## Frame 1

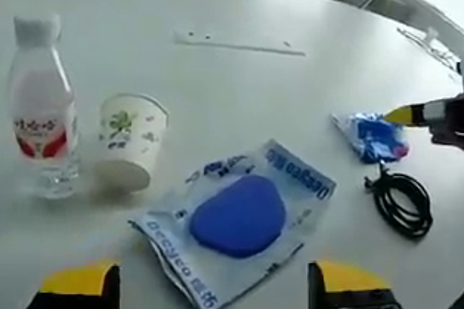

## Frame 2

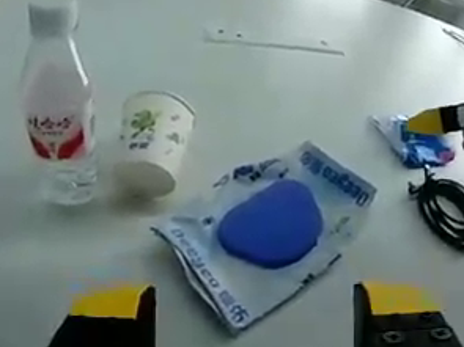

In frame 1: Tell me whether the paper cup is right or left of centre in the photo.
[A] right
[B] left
[B] left
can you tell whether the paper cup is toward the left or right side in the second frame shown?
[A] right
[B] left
[B] left
